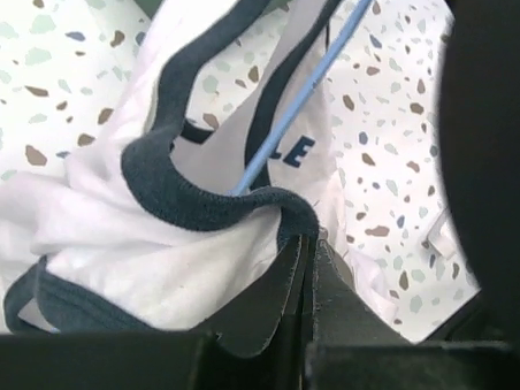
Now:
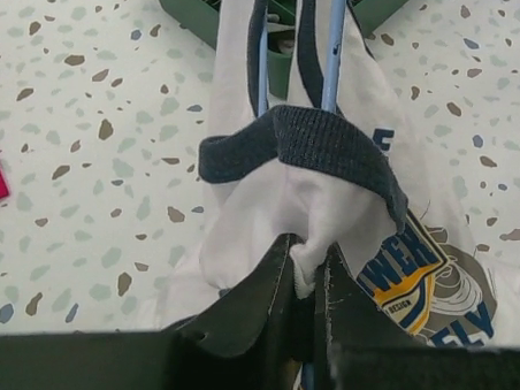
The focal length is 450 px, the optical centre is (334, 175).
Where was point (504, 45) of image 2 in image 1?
[403, 51]
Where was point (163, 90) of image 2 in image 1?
[37, 3]
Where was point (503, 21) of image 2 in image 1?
[407, 27]
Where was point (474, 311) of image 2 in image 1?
hidden
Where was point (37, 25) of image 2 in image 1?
out of view
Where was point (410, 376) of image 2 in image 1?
on the gripper
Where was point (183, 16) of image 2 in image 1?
out of view
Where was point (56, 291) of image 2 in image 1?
out of view
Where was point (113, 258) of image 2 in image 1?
out of view
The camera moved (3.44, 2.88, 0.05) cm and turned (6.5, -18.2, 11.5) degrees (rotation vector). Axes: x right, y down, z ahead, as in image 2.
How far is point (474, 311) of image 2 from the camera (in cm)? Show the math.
Match in image 1: hidden, so can't triangulate
Depth by eye ≈ 34.9 cm
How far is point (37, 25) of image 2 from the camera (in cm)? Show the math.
Match in image 1: out of view, so can't triangulate
Depth by eye ≈ 50.9 cm
